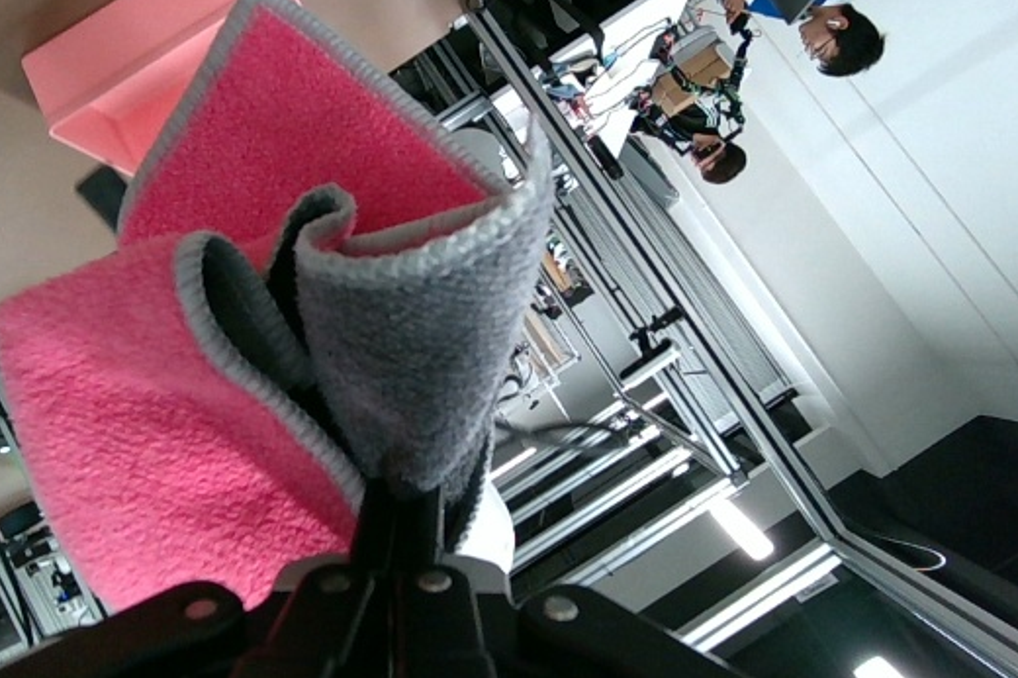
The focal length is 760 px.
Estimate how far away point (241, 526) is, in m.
0.161
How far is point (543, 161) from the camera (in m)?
0.145
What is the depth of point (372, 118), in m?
0.173
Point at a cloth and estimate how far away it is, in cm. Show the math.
Pixel: (294, 334)
Edge pixels: (117, 252), (487, 461)
Size in pixels = √((487 − 117)² + (461 − 252)²) = 425 px
True size ≈ 9.0 cm
Depth = focal length × true size ÷ size in pixels = 760 × 9.0 ÷ 425 = 16.1 cm
